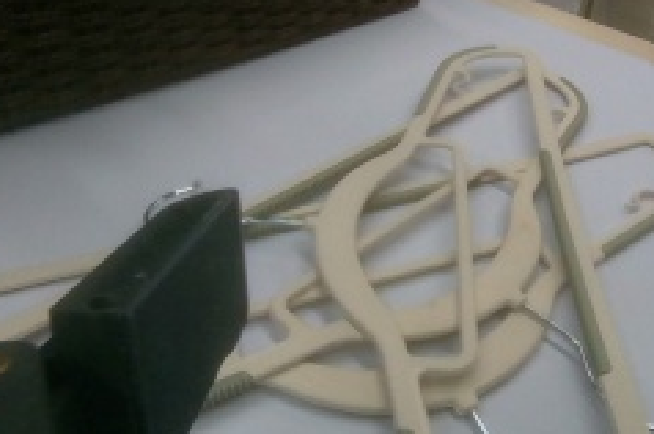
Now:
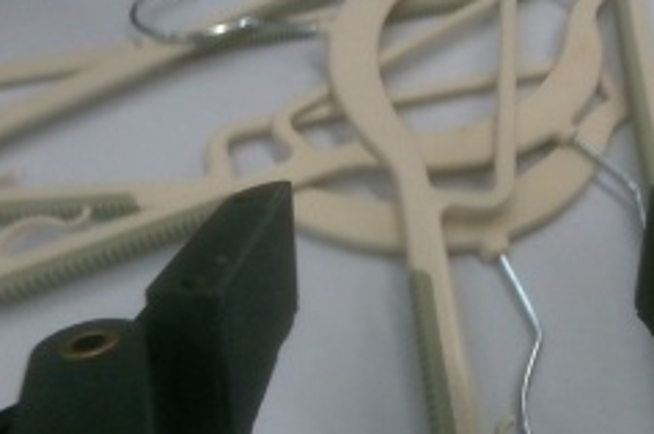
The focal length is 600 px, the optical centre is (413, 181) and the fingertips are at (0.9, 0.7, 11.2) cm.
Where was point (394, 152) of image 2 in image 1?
[375, 324]
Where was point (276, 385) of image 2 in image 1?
out of view
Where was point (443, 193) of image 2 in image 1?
[419, 359]
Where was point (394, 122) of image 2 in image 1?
[373, 298]
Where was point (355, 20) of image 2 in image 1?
[337, 212]
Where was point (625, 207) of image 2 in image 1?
[572, 360]
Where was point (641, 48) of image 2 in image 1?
[572, 222]
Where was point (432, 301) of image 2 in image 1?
out of view
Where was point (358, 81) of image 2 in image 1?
[341, 264]
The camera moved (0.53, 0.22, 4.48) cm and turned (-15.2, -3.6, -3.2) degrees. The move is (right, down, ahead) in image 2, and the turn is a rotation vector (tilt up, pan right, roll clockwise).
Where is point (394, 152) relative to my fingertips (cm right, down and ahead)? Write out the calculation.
Match in image 1: (375, 324)
Lens distortion: small
Without the rotation = (375, 324) rotated by (15.2, 3.6, 3.2) degrees = (410, 161)
Shift in x = 410 - 394 = 16 px
Pixels from centre = 410 - 413 = -3 px
Depth = (focal length * move right - pixels from centre * move ahead) / shift = (600 * 0.53 - (-3) * 4.48) / 16 = (318 - (-13.44)) / 16 = 331.44 / 16 = 20.7 cm
Right of the camera = (x - centre x) * depth / focal length = (394 - 413) * 20.7 / 600 = -0.7 cm
Down from the camera = (y - centre y) * depth / focal length = (152 - 181) * 20.7 / 600 = -1.0 cm
Offset = (right, down, depth) - fingertips = (-0.7, -1.0, 20.7) - (0.9, 0.7, 11.2) = (-1.6, -1.7, 9.5) cm
Between the fingers? no
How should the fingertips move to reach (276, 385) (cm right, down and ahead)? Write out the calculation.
Match in image 1: out of view, so can't triangulate
Depth ≈ 15.7 cm
Right of the camera = (x - centre x) * depth / focal length = (276 - 413) * 15.7 / 600 = -3.6 cm
Down from the camera = (y - centre y) * depth / focal length = (385 - 181) * 15.7 / 600 = 5.3 cm
Offset = (right, down, depth) - fingertips = (-3.6, 5.3, 15.7) - (0.9, 0.7, 11.2) = (-4.5, 4.6, 4.5) cm
Between the fingers? no
